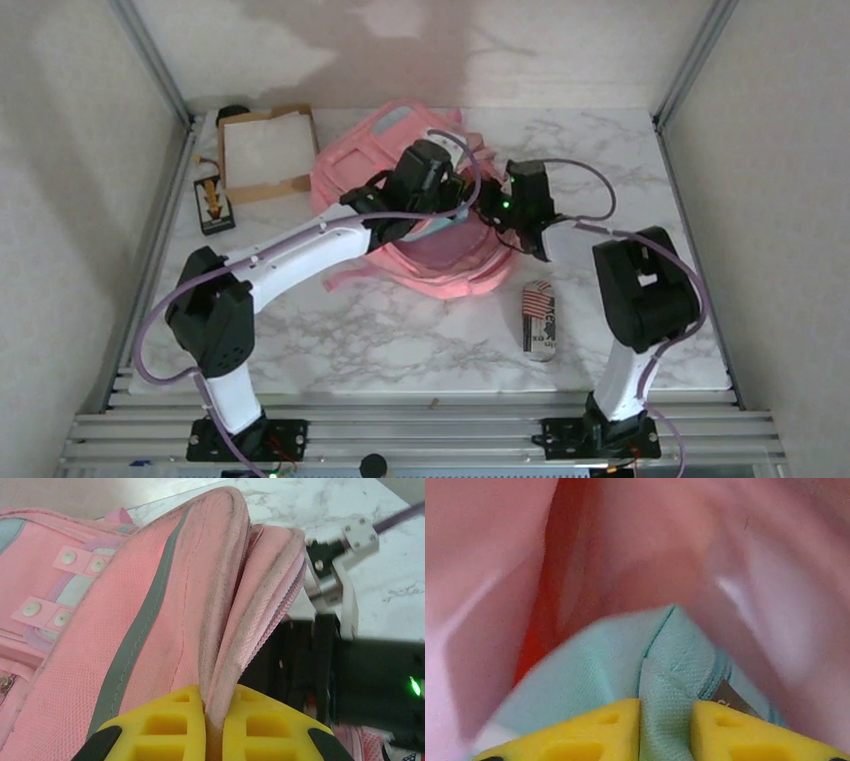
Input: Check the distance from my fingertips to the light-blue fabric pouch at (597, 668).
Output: Estimated at 2.2 centimeters.
